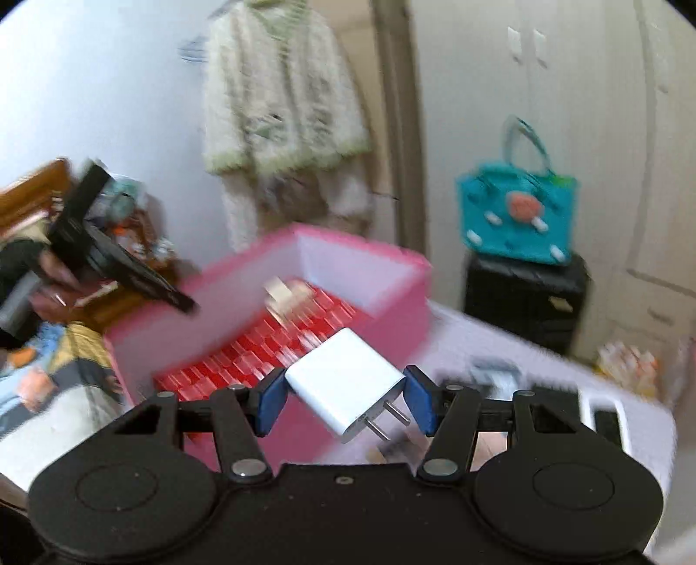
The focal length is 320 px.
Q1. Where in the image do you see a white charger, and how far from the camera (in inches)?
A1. (344,383), 5 inches

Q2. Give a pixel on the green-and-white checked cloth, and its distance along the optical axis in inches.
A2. I can't find the green-and-white checked cloth in this picture.

